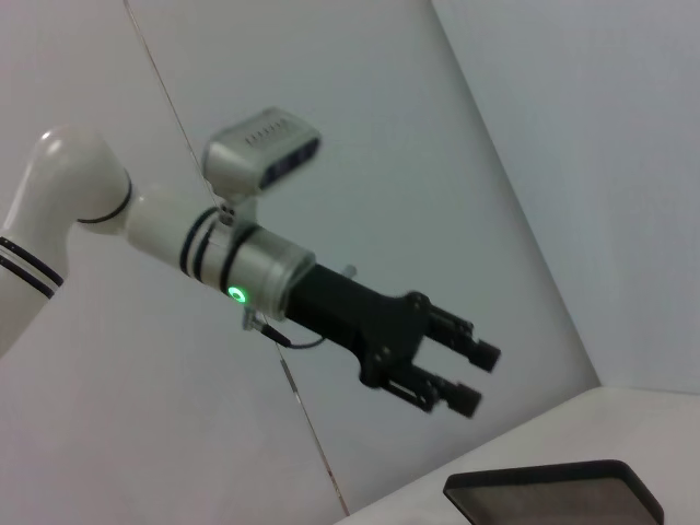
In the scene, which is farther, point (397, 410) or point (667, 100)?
point (397, 410)

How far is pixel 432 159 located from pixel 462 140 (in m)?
0.051

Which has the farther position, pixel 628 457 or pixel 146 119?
pixel 146 119

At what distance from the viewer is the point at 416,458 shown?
2.877ft

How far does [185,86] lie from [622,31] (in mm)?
526

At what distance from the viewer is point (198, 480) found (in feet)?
2.752

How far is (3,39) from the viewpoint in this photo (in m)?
0.820

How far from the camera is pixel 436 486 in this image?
0.773m

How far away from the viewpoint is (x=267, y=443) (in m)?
0.856

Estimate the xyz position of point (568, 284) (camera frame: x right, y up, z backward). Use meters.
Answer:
(0.276, -0.027, -0.872)

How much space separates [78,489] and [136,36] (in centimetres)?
57.0

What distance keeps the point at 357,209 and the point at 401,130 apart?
12.7cm

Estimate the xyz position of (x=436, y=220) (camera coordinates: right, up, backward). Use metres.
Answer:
(0.110, 0.061, -0.914)

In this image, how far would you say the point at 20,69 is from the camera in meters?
0.824

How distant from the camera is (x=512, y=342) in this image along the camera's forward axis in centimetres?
91.0

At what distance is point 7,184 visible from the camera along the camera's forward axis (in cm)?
81.9

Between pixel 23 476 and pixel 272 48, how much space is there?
0.621 metres

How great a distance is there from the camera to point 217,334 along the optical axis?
2.811ft

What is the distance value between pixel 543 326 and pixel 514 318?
41 mm

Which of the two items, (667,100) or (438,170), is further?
(438,170)

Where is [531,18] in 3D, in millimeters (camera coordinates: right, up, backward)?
(191, 272, -738)
